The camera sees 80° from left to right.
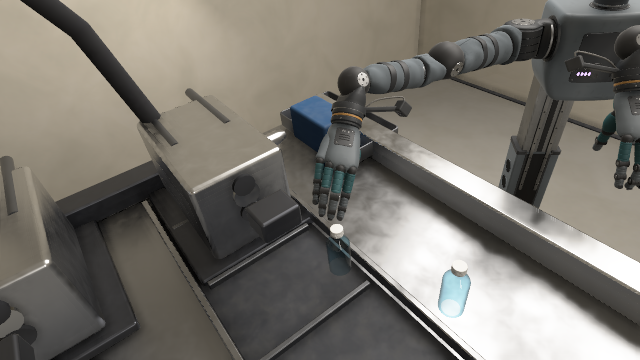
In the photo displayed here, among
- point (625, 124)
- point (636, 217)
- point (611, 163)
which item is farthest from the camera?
point (611, 163)

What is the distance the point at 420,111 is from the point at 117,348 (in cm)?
282.1

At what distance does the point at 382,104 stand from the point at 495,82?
38.64 inches

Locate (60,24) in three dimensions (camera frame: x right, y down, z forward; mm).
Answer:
(-654, -392, 965)

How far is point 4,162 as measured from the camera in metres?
1.044

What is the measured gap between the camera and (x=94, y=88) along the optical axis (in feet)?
7.379

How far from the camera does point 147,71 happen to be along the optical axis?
2382 mm

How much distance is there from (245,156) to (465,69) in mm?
556

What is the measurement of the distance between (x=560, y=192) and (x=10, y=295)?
102.80 inches

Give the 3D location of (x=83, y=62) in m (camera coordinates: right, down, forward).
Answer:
(-1.330, -0.661, 2.154)

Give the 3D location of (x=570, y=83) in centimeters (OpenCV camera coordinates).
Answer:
(63.6, -24.5, 97.2)

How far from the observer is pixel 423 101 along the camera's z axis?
10.915ft

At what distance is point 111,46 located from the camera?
7.219 feet

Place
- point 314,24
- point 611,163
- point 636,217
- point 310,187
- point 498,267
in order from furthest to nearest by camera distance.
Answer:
point 314,24 → point 611,163 → point 636,217 → point 310,187 → point 498,267

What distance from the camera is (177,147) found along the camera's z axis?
1.028m

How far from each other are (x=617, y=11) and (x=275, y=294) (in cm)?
104.1

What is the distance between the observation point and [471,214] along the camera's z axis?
3.598ft

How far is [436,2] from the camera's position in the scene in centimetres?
341.1

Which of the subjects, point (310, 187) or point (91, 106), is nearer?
point (310, 187)

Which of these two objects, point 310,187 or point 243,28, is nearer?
point 310,187

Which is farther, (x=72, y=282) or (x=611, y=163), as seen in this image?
(x=611, y=163)

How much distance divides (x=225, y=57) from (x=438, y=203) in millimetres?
2007

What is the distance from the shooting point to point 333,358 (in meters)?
0.832
